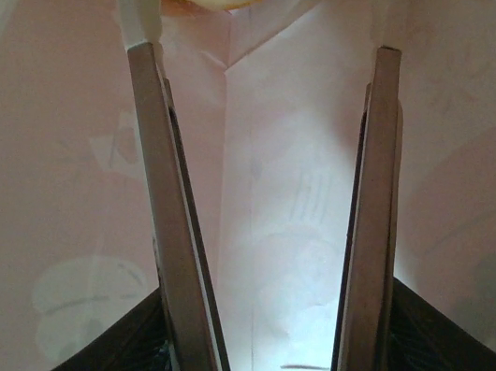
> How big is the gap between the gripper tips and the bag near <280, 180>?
About 14 centimetres from the bag near <280, 180>.
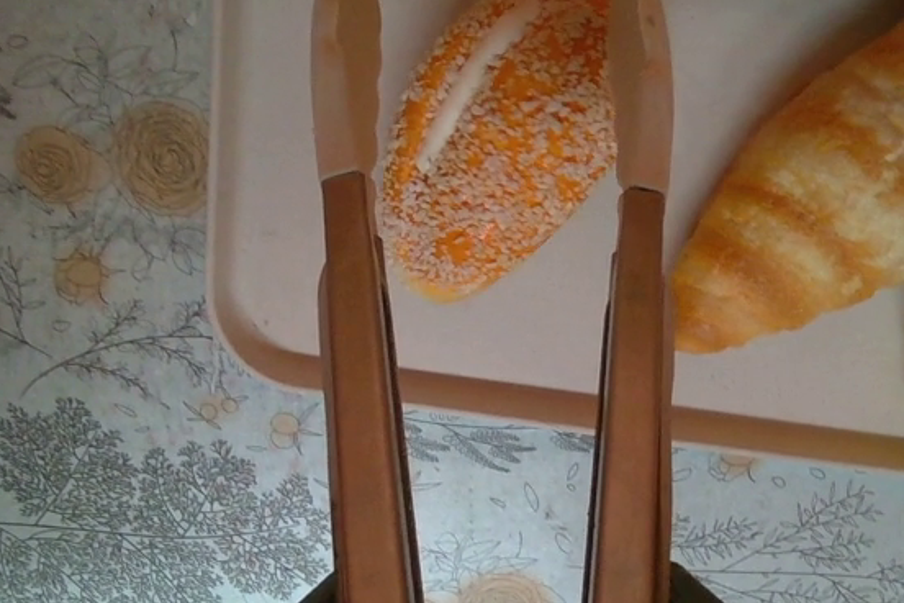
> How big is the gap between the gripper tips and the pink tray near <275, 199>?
About 18 centimetres from the pink tray near <275, 199>.
